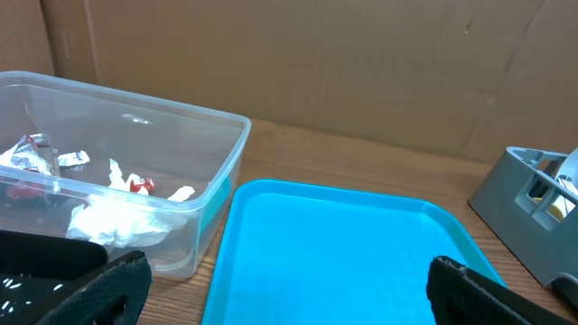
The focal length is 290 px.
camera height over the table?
24.2 centimetres.
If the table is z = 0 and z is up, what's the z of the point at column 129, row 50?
9.2 centimetres.
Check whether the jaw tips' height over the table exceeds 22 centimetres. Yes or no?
No.
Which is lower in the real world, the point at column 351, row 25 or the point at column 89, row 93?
The point at column 89, row 93.
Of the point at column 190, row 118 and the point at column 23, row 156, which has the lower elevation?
The point at column 23, row 156.
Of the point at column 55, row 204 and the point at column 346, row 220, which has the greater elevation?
The point at column 55, row 204.
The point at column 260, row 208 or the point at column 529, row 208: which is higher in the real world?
The point at column 529, row 208.
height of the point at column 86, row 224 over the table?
5.0 centimetres.
